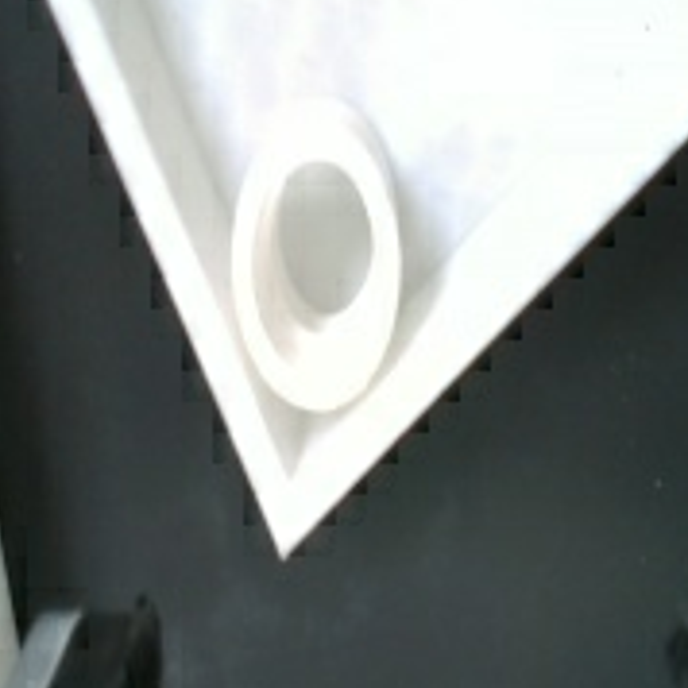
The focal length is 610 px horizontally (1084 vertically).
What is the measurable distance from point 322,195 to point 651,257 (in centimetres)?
7.9

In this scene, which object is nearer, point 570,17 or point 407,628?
point 570,17

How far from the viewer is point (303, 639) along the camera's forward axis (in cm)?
16.3

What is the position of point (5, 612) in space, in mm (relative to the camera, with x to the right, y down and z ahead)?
(-86, 38, 160)

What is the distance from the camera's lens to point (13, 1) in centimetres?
14.0

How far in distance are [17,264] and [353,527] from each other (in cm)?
8.9

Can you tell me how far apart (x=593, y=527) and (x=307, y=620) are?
76 millimetres

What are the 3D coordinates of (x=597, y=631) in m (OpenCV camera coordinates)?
(0.067, 0.043, 0.160)

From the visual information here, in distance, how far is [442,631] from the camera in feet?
0.529

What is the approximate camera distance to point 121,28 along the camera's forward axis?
0.394ft

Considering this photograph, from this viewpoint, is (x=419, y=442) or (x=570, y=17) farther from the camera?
(x=419, y=442)

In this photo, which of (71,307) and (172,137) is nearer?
(172,137)

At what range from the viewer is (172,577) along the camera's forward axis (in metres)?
0.162

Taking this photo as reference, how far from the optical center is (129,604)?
0.536 feet

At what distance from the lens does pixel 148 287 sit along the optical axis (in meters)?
0.149

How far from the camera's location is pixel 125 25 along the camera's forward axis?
0.401 ft

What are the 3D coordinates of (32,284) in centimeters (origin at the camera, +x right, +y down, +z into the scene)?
(-7.4, -0.8, 15.1)

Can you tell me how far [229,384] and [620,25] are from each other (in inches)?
3.67

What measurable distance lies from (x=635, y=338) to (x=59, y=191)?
0.456 feet

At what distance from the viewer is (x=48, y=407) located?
15.6 centimetres

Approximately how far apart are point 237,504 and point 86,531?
3.9 centimetres
